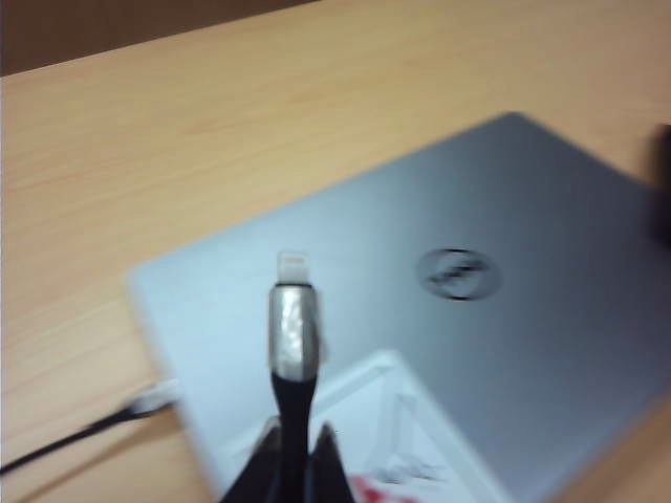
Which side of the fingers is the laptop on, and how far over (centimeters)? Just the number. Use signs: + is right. 9.7
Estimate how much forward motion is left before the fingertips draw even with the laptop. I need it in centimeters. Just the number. 18.6
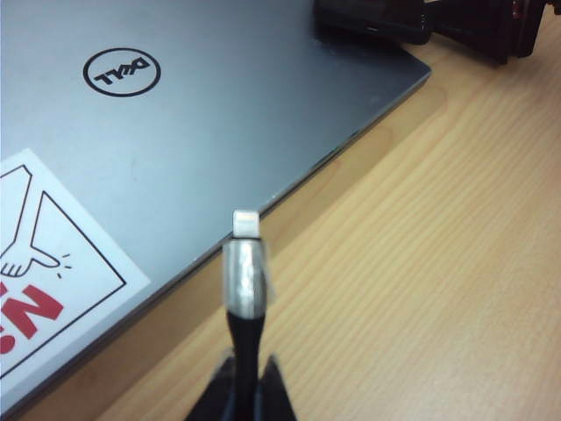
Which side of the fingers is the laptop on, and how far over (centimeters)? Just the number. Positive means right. -6.1
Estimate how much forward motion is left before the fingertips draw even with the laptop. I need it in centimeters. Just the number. 14.1
